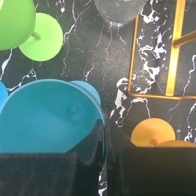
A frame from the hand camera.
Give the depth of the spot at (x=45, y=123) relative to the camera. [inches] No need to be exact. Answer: Close to 7in.
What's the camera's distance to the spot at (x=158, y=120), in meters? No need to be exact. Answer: About 0.29m from the camera.
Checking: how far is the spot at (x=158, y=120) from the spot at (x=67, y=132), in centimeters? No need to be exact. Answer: Close to 16cm.
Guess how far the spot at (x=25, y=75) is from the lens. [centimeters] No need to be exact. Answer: Roughly 30cm from the viewpoint.
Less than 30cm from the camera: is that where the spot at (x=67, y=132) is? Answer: Yes
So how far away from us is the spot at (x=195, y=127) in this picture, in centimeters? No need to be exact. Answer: Looks like 29cm.
